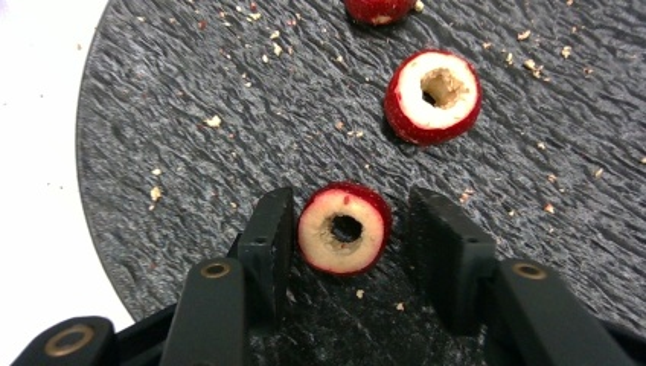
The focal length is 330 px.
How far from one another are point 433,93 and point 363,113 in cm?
2.6

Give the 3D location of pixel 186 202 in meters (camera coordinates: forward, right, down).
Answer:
(0.120, -0.049, 0.007)

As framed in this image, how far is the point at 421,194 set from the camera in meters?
0.091

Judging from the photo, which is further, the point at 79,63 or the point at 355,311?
the point at 79,63

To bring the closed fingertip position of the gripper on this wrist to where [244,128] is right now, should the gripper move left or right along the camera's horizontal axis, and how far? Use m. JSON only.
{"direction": "left", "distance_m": 0.038}

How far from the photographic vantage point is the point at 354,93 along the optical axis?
0.409ft

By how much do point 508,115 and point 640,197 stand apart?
47 mm

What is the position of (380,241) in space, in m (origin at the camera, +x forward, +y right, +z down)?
(0.099, 0.018, 0.017)

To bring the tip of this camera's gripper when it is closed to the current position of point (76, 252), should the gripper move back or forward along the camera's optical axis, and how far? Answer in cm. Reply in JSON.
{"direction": "forward", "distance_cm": 2.4}

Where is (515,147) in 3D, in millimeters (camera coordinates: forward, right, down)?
(116, 69, -13)

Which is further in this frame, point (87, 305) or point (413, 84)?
point (87, 305)

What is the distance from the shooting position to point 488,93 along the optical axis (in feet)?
0.390

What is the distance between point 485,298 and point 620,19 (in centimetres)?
11.1

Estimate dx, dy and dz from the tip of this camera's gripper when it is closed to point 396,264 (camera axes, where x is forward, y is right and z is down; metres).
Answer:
(0.004, 0.018, 0.020)

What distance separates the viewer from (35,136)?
0.142 metres

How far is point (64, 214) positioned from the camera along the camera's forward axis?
0.454ft

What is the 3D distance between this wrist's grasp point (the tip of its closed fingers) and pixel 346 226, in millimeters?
6

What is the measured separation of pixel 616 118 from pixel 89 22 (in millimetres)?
211

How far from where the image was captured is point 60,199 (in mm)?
139

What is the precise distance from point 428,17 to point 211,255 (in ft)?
0.389

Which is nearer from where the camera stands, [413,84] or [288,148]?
[413,84]

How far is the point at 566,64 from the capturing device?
0.114 metres

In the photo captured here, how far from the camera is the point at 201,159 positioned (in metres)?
0.123

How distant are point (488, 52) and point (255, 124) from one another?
90 mm

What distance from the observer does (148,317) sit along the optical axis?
0.212 ft
